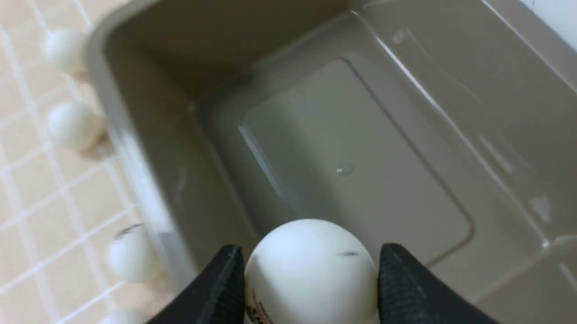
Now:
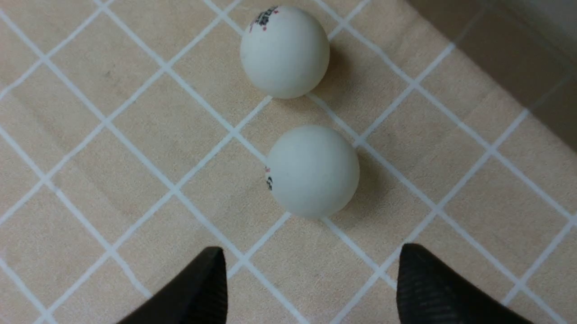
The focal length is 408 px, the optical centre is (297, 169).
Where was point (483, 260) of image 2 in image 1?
out of view
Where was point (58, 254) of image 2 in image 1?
out of view
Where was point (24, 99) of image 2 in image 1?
out of view
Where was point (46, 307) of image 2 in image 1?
out of view
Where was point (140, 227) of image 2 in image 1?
out of view
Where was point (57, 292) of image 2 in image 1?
out of view
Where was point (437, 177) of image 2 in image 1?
out of view
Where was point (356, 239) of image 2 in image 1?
out of view
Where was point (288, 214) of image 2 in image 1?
out of view
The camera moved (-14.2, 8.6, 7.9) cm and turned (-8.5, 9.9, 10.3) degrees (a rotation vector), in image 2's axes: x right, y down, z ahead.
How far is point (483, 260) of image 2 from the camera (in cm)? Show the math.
In image 1: out of view, so can't triangulate
Estimated depth: about 18.9 cm
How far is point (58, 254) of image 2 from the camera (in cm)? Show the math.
In image 1: out of view, so can't triangulate
Estimated depth: about 19.2 cm
